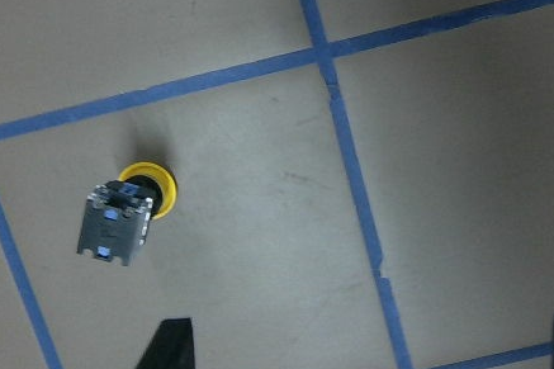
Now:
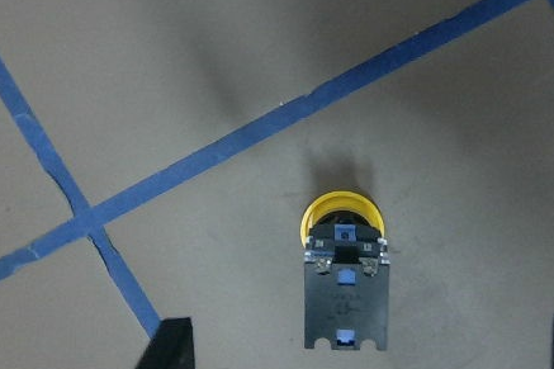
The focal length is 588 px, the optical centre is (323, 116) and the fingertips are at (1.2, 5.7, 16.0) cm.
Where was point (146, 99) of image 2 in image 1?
[29, 65]
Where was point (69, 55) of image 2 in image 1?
out of view
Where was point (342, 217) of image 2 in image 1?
[137, 179]
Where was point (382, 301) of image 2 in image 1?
[133, 235]
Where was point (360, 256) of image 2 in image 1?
[127, 205]
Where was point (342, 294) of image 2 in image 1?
[106, 225]
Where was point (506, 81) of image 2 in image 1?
[279, 117]
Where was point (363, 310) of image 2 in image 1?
[118, 238]
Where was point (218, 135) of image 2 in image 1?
[75, 102]
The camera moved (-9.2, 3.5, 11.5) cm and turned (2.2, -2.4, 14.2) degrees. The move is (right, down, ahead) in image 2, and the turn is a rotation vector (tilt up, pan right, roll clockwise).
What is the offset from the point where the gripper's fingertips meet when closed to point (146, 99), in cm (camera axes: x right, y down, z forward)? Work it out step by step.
Match in image 1: (29, 65)
Lens distortion: small
Corrected for the turn = (29, 65) rotated by (-2.2, 2.4, -14.2) degrees = (58, 157)
Shift in x = 58 - 146 = -88 px
Pixels from centre = 58 - 323 = -265 px
Depth = (focal length * move right - pixels from centre * move ahead) / shift = (588 * (-9.2) - (-265) * 11.5) / (-88) = (-5409.6 - (-3047.5)) / (-88) = -2362.1 / (-88) = 26.8 cm
Right of the camera = (x - centre x) * depth / focal length = (146 - 323) * 26.8 / 588 = -8.1 cm
Down from the camera = (y - centre y) * depth / focal length = (99 - 116) * 26.8 / 588 = -0.8 cm
Offset = (right, down, depth) - fingertips = (-8.1, -0.8, 26.8) - (1.2, 5.7, 16.0) = (-9.3, -6.5, 10.8) cm
Between the fingers? no
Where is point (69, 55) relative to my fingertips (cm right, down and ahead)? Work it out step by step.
Match in image 1: out of view, so can't triangulate
Depth ≈ 26.9 cm
Right of the camera = (x - centre x) * depth / focal length = (69 - 323) * 26.9 / 588 = -11.6 cm
Down from the camera = (y - centre y) * depth / focal length = (55 - 116) * 26.9 / 588 = -2.8 cm
Offset = (right, down, depth) - fingertips = (-11.6, -2.8, 26.9) - (1.2, 5.7, 16.0) = (-12.8, -8.5, 10.9) cm
Between the fingers? no
